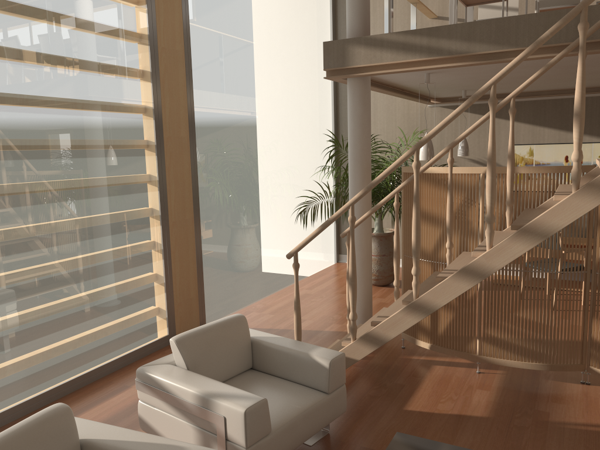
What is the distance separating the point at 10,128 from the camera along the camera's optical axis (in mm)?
3492

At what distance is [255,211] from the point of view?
621cm

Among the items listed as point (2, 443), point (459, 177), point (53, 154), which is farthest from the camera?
point (459, 177)

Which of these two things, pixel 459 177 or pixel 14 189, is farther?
pixel 459 177

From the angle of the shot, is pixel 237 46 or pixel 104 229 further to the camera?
pixel 237 46

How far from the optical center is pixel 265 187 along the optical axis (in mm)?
6396

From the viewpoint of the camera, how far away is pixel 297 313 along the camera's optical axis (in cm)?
360

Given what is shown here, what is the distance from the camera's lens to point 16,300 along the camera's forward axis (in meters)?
3.58

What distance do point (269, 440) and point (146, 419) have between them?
833 millimetres

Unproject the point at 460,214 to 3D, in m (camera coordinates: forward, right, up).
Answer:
(4.08, 1.26, 0.09)

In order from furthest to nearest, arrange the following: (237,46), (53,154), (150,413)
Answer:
(237,46) → (53,154) → (150,413)

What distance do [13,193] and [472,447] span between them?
3393mm

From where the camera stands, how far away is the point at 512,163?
3.68 m

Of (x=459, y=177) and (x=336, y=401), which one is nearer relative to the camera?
(x=336, y=401)

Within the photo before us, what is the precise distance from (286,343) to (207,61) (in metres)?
3.25

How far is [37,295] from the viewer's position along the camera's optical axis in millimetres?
3725

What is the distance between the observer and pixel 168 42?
478 centimetres

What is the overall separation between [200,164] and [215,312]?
160 cm

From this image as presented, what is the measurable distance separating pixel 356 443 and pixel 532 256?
1889 millimetres

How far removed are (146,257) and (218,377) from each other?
184 cm

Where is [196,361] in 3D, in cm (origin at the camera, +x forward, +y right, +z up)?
(306, -61, -80)

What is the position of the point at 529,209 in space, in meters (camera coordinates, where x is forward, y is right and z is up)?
(3.59, 1.59, 0.11)

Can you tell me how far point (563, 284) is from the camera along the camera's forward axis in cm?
384
